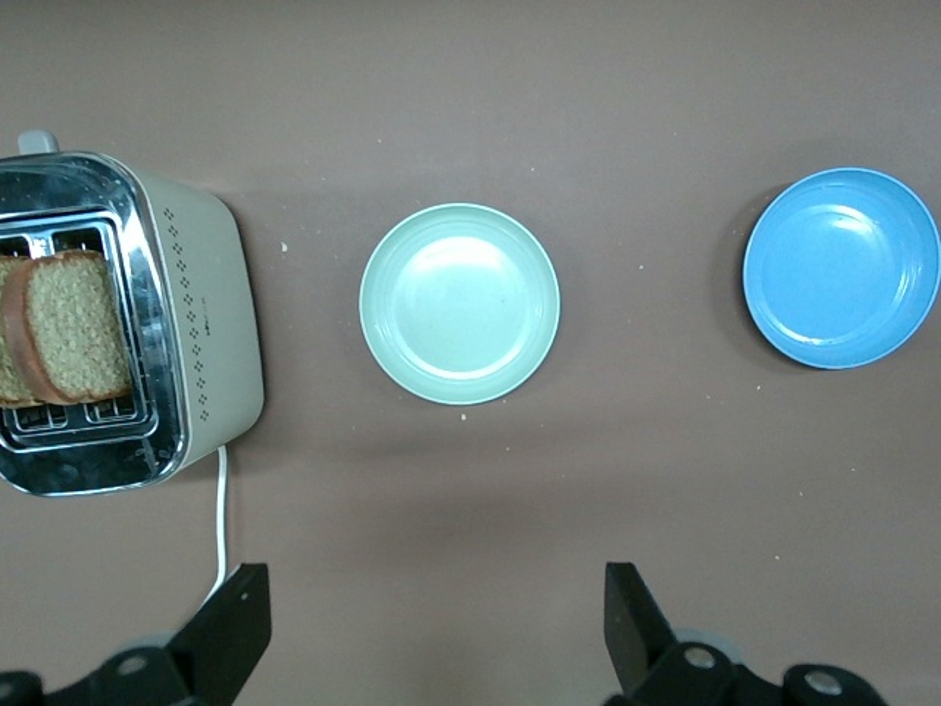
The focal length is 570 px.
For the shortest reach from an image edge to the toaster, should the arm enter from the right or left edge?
left
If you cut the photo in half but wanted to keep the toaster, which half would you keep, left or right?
left
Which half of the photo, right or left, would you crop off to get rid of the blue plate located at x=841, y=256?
right
